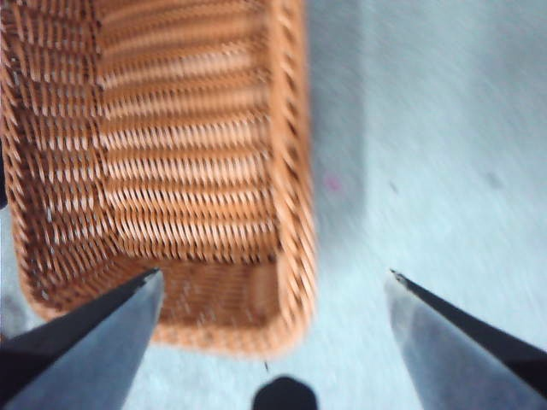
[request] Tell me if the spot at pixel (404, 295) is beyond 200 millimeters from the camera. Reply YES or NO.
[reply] NO.
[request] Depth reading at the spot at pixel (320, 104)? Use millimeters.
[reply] It's 238 millimeters away.
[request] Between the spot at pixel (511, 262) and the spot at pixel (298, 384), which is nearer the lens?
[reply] the spot at pixel (511, 262)
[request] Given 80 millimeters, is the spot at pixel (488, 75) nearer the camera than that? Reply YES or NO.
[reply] NO.
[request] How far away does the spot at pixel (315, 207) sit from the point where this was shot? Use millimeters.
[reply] I'd estimate 246 millimeters.
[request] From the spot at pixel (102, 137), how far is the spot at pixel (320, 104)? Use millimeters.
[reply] Roughly 155 millimeters.
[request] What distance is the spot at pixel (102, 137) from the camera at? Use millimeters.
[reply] Approximately 273 millimeters.
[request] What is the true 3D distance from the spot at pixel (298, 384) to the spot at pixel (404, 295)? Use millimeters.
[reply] It's about 176 millimeters.
